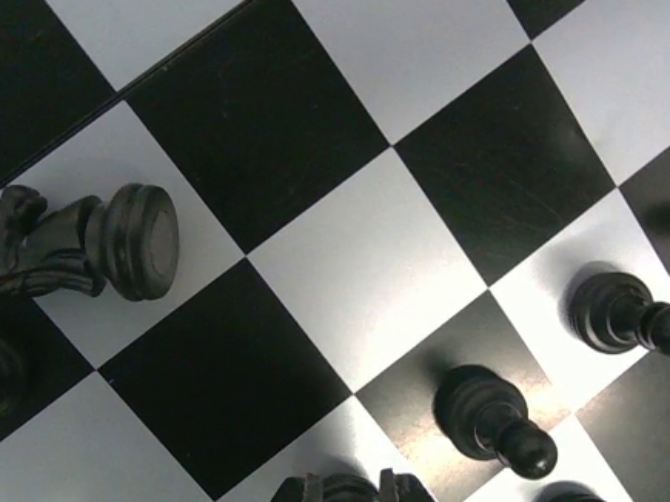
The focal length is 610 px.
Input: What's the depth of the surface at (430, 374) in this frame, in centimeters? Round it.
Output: Maybe 11 cm.
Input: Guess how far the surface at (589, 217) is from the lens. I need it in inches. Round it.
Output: Depth: 4 in.
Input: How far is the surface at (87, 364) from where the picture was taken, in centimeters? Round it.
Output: The depth is 10 cm.
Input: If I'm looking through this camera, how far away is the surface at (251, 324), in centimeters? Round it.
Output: 10 cm from the camera.
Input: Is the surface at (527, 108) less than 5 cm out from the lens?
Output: no
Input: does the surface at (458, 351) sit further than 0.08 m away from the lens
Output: yes
